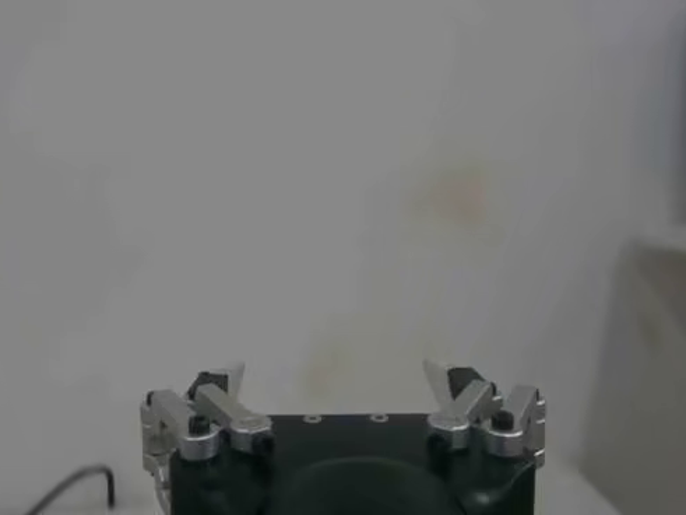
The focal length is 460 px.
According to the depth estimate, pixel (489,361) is 0.53 metres from the camera.
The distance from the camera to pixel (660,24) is 0.51 metres.
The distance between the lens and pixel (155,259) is 0.49 metres.
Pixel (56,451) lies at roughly 0.50 metres from the camera.
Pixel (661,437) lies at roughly 0.56 metres from the camera.
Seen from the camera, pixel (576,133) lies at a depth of 0.51 metres.
